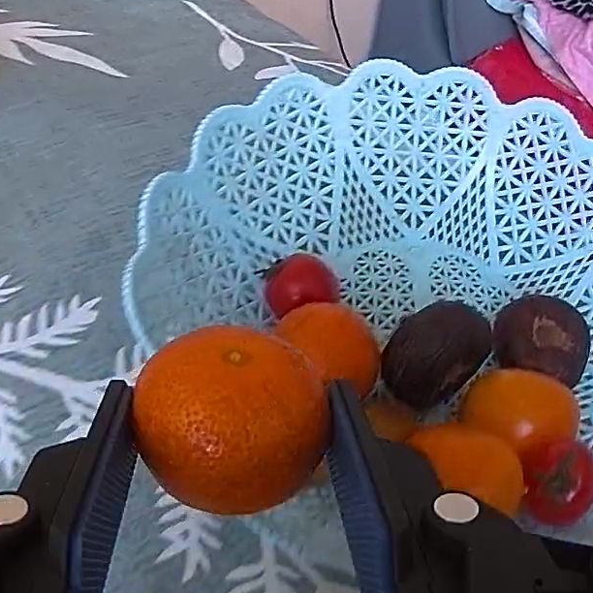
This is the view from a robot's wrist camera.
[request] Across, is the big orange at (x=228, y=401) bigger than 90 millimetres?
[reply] no
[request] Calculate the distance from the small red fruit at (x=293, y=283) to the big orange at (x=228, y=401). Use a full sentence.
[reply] The distance from the small red fruit at (x=293, y=283) to the big orange at (x=228, y=401) is 4.3 inches.
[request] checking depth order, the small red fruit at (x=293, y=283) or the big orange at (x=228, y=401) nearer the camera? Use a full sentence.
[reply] The small red fruit at (x=293, y=283) and the big orange at (x=228, y=401) differ in depth, and the closer of them is the big orange.
